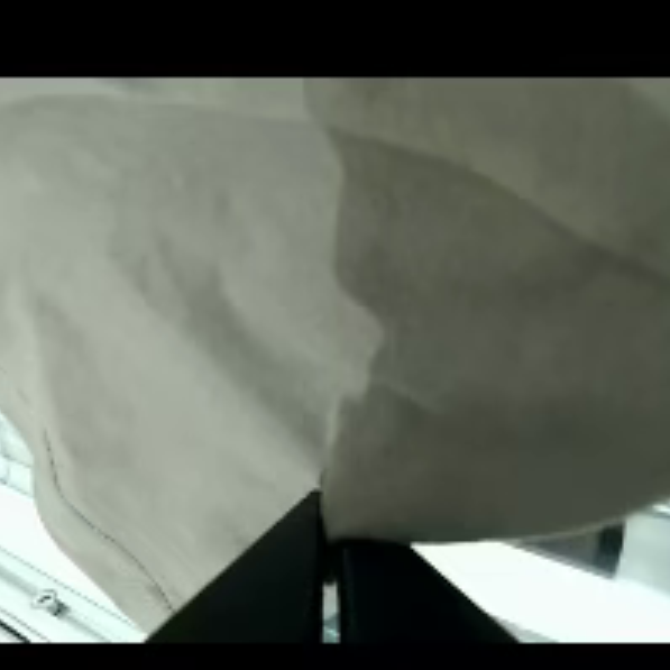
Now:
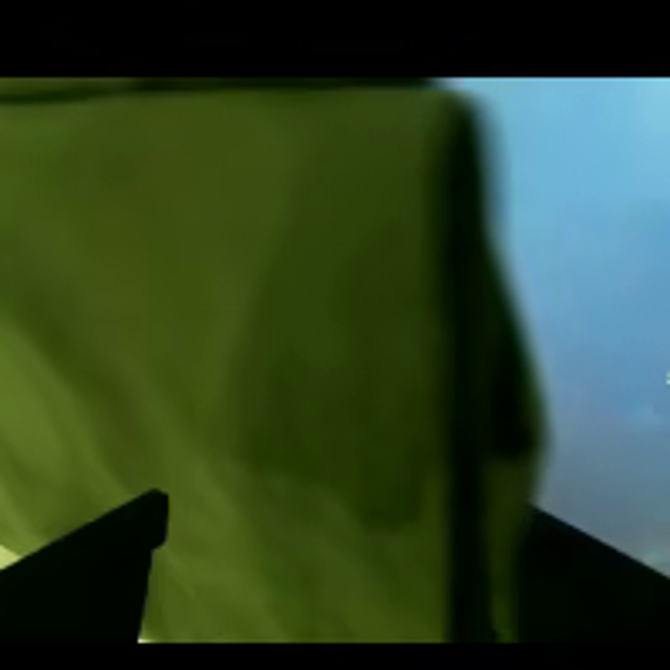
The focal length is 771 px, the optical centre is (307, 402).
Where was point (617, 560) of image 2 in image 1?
on the gripper
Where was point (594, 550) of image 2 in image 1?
on the gripper
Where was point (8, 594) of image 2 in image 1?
on the gripper
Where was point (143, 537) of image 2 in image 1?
on the gripper
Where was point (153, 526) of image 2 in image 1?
on the gripper
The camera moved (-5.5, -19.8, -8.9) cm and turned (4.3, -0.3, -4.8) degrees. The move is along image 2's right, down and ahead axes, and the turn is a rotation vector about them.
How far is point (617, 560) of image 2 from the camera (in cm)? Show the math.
Match in image 1: it moves with the camera, so can't triangulate
Depth by eye ≈ 13.3 cm
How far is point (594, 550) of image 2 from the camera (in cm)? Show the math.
Match in image 1: it moves with the camera, so can't triangulate
Depth by eye ≈ 13.6 cm
